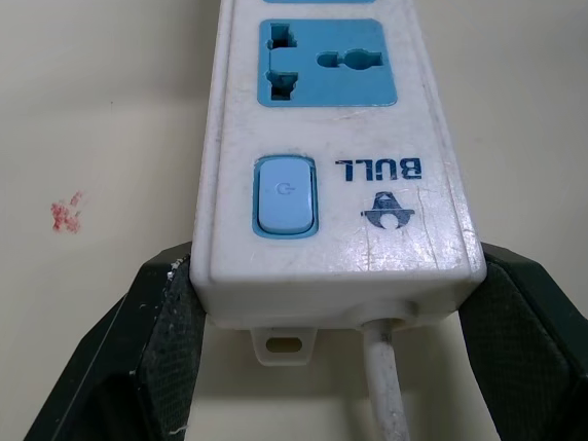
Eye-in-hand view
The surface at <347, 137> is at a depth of 8.9 centimeters.
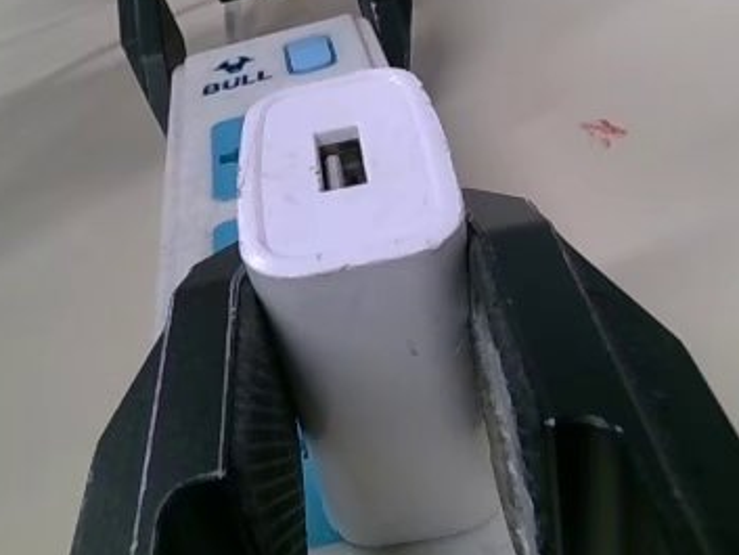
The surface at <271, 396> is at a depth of 8.1 centimeters.
